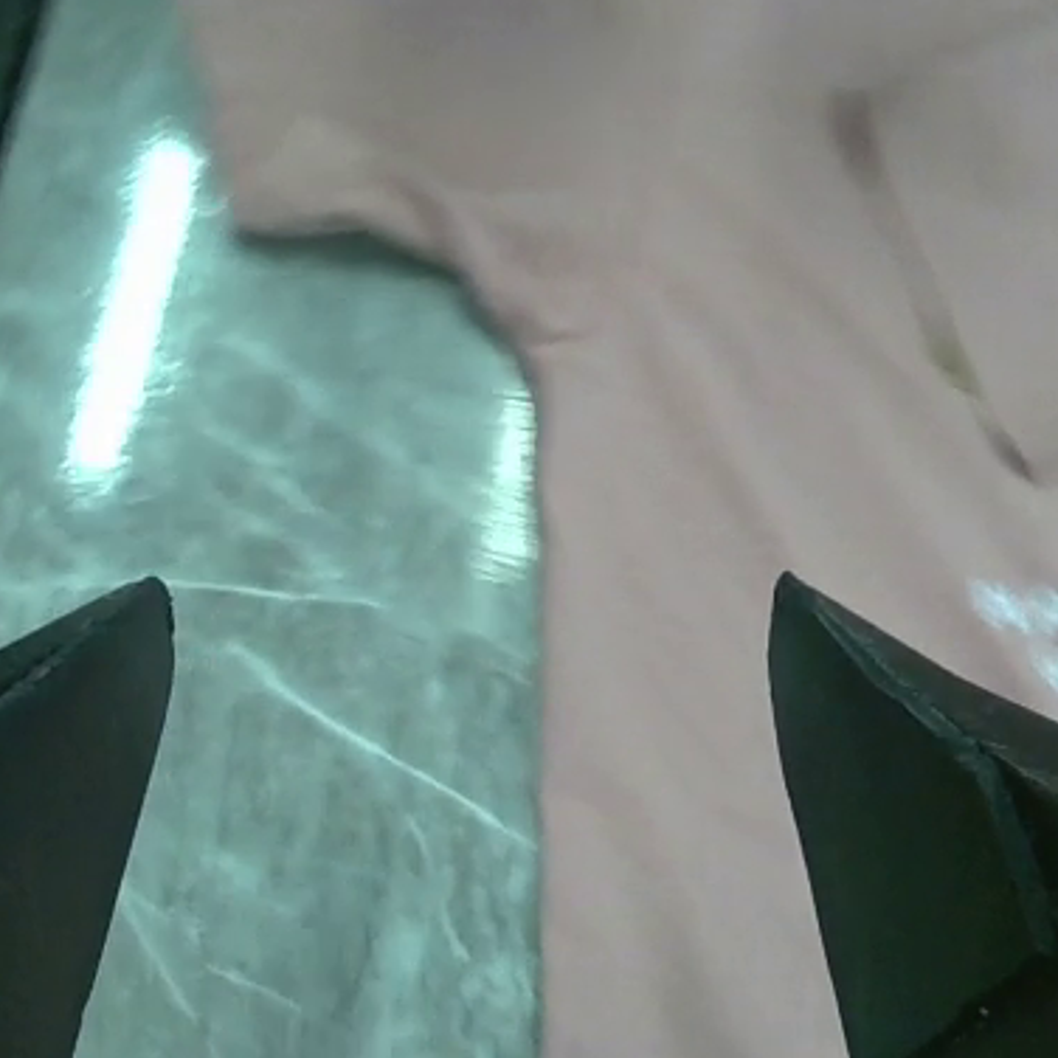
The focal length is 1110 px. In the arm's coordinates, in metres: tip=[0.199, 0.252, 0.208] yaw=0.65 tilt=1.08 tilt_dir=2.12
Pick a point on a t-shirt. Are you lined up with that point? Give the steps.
T-shirt: pixel (1008, 358)
Spot straight below the gripper: (373, 654)
Offset right in the picture ~ 0.227 m
Offset up in the picture ~ 0.108 m
Picture right, in the arm's axes = (cos(yaw), sin(yaw)) = (cos(0.65), sin(0.65)) = (0.796, 0.605)
Picture up, in the arm's axes = (-sin(yaw), cos(yaw)) = (-0.605, 0.796)
Move = offset right * picture right + offset up * picture up = 0.227 * (0.796, 0.605) + 0.108 * (-0.605, 0.796) = (0.115, 0.223) m
Goal = tip + move = (0.199, 0.252) + (0.115, 0.223) = (0.314, 0.475) m
Distance to move = sqrt(0.115**2 + 0.223**2) = 0.251 m
Lined up (within 0.02 m)? 0.251 >= 0.02, so no
